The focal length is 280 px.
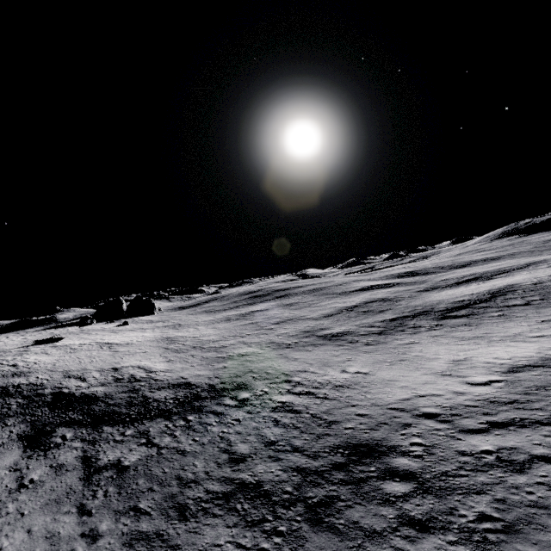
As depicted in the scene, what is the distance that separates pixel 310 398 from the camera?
63.4ft

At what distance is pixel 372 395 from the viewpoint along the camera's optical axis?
59.3 feet

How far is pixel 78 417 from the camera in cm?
2141

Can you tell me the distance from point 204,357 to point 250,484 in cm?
2171

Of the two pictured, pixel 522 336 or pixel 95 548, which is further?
pixel 522 336

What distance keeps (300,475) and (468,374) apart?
13.2m

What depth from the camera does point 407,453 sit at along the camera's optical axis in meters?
12.4

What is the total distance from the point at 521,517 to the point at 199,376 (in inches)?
945

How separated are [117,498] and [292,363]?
16447 mm

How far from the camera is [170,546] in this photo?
34.3 feet

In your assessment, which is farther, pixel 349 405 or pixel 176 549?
pixel 349 405

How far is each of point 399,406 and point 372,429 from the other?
2.62 meters

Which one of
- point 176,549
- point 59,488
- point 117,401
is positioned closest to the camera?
point 176,549

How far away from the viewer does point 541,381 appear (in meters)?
15.5

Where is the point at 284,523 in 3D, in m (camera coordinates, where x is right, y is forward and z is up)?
(0.34, 10.41, -9.36)

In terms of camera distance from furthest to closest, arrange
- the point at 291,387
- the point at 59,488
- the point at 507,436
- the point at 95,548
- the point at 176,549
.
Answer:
the point at 291,387 > the point at 59,488 > the point at 507,436 > the point at 95,548 > the point at 176,549

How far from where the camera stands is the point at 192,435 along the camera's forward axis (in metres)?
17.5

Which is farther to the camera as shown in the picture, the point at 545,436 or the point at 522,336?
the point at 522,336

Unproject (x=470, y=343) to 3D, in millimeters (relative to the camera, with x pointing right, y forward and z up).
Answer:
(16733, 23641, -5799)

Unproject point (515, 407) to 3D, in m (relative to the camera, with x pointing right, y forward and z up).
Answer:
(11.98, 13.77, -6.60)

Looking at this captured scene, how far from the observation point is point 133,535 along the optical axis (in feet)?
37.0

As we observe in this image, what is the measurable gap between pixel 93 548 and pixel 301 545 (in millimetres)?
8498

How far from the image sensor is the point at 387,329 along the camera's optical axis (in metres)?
33.2
